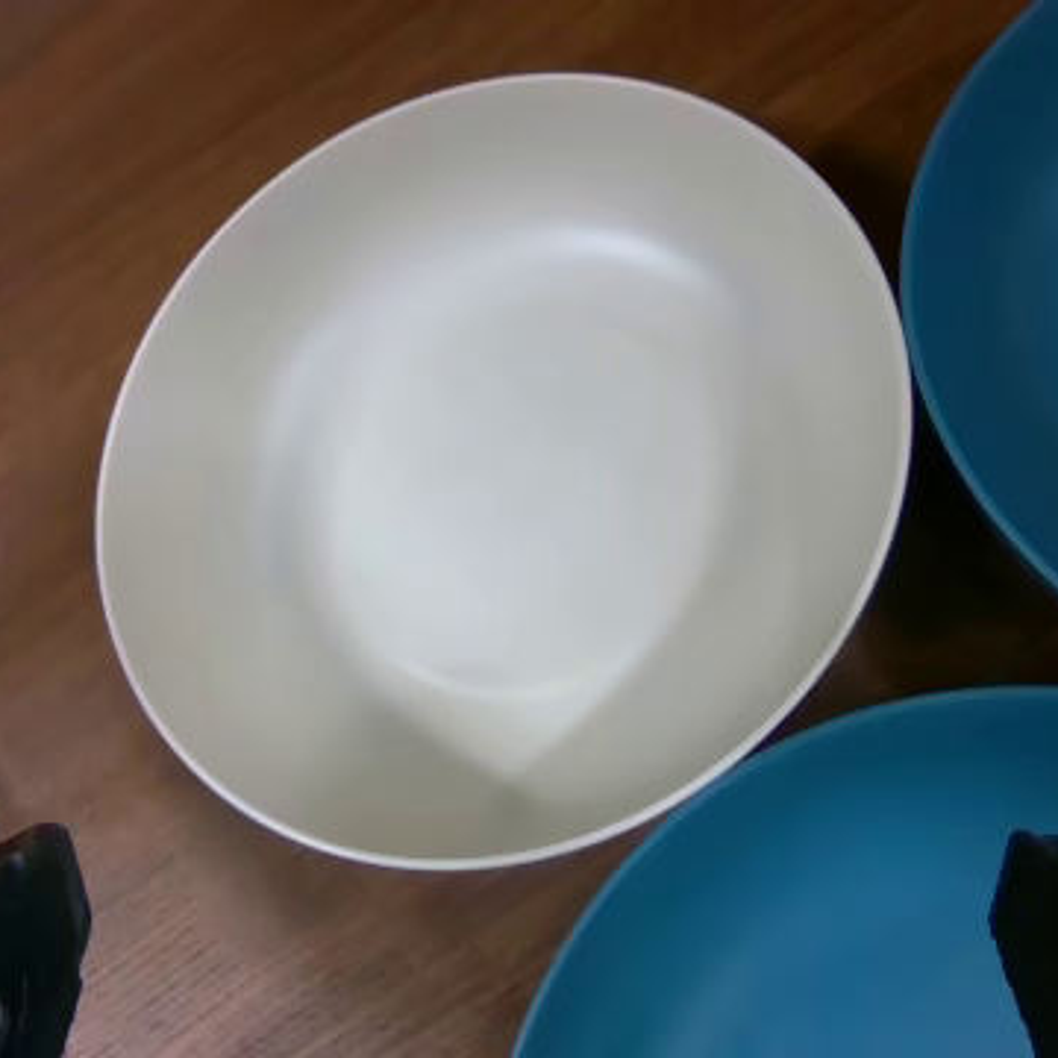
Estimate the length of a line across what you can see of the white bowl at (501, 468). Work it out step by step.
Actual span ≈ 20.2 cm
Edge pixels: (198, 777), (807, 168)
Span in pixels = √((807 - 198)² + (777 - 168)²) = 861 px
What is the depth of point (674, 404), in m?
0.266
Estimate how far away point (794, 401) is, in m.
0.244
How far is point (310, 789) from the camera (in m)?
0.221
